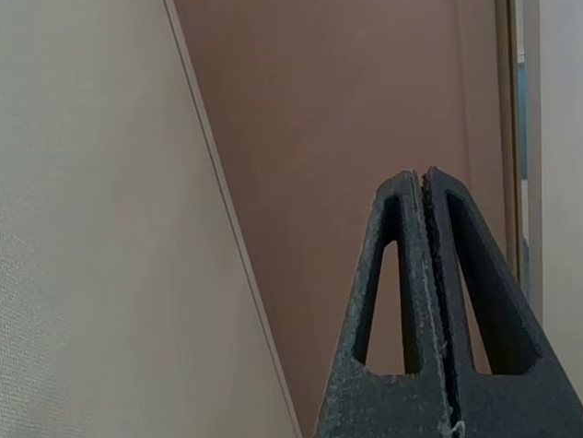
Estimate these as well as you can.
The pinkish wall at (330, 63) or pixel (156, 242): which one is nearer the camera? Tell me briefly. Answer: The nearer to the camera, of the pinkish wall at (330, 63) and pixel (156, 242), is pixel (156, 242).
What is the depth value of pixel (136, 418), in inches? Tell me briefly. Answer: The distance from the camera to pixel (136, 418) is 13.4 in.
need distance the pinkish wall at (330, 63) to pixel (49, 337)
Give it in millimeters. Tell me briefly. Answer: A string stretched from the pinkish wall at (330, 63) to pixel (49, 337) would measure 393 mm.
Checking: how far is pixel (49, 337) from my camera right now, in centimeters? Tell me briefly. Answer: The distance between the lens and pixel (49, 337) is 27.2 cm.
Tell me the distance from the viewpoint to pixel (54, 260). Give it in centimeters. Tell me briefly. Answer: In camera coordinates, pixel (54, 260) has a depth of 28.5 cm.
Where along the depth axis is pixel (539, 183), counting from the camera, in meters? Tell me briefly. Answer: Pixel (539, 183) lies at roughly 0.548 m from the camera.
